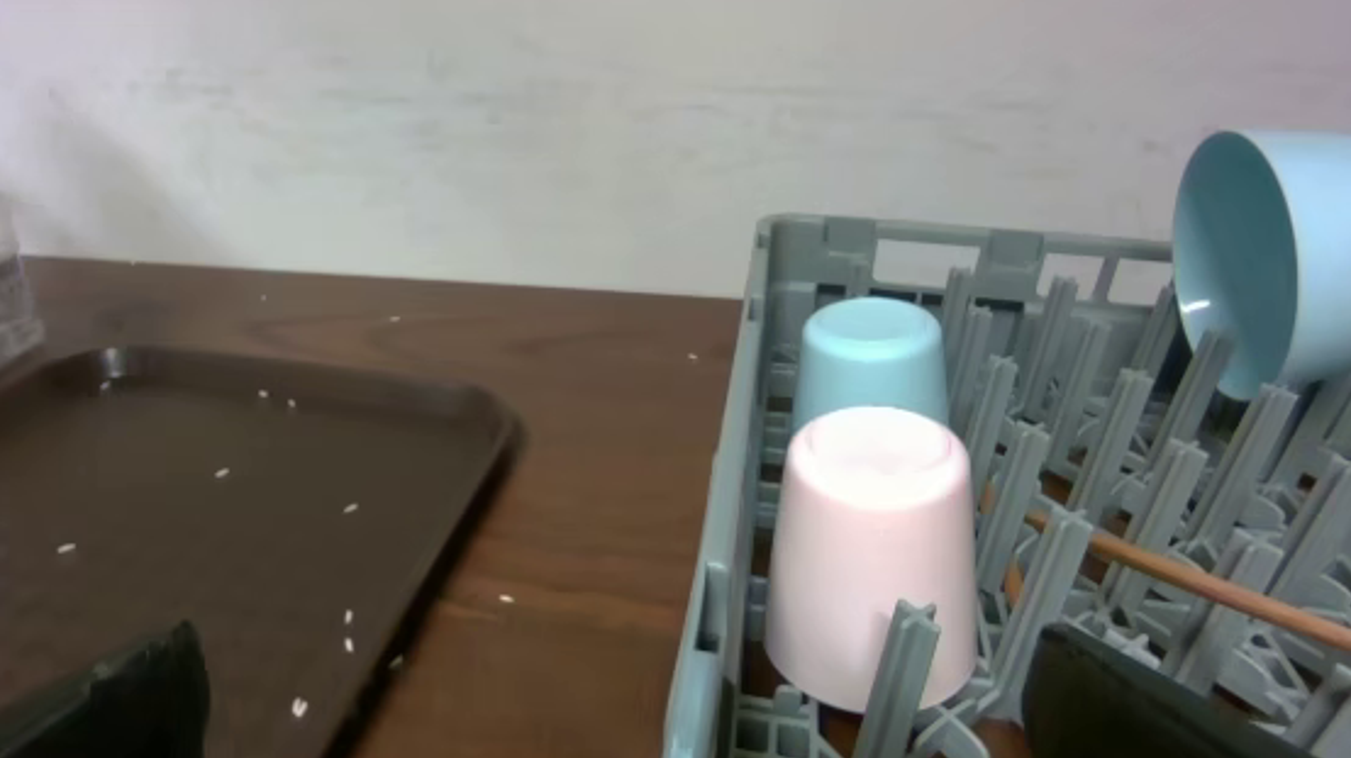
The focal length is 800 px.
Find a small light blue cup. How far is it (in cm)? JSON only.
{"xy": [869, 366], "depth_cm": 30.6}
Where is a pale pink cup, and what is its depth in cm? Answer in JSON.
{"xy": [874, 525], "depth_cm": 23.4}
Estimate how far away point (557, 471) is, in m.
0.417
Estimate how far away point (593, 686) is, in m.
0.300
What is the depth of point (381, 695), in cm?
29.4
